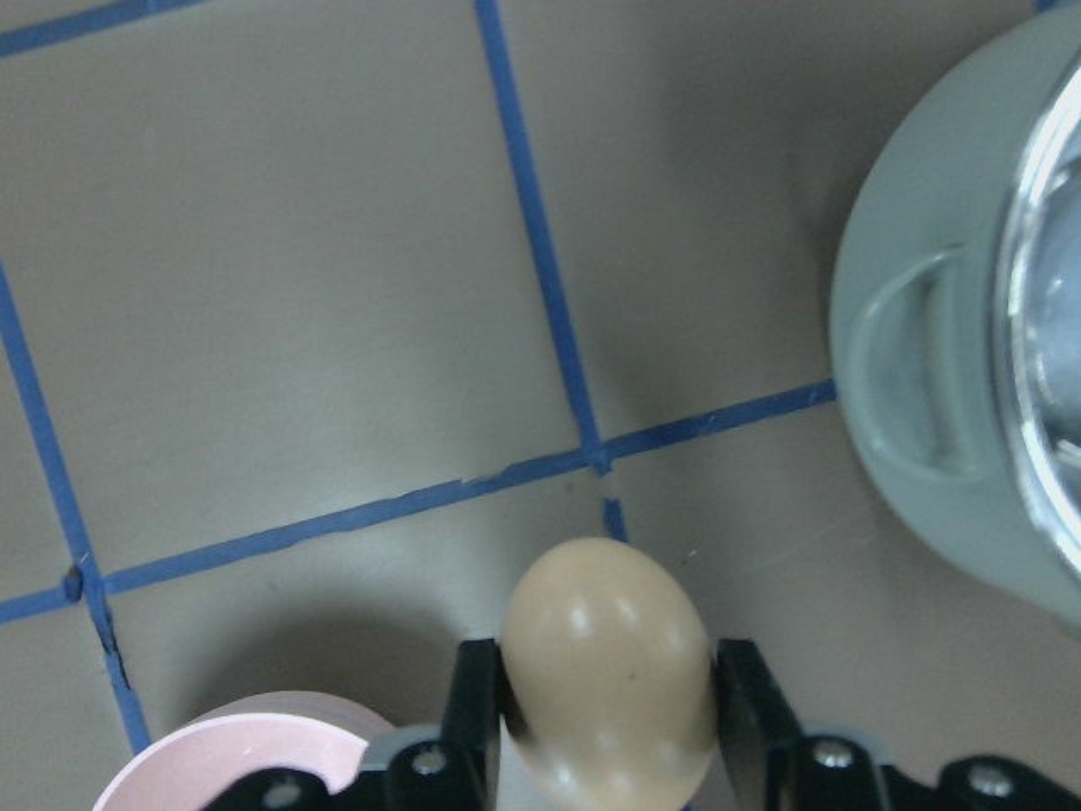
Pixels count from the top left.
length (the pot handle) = 6.4 cm
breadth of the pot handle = 3.7 cm
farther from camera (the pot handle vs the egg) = the pot handle
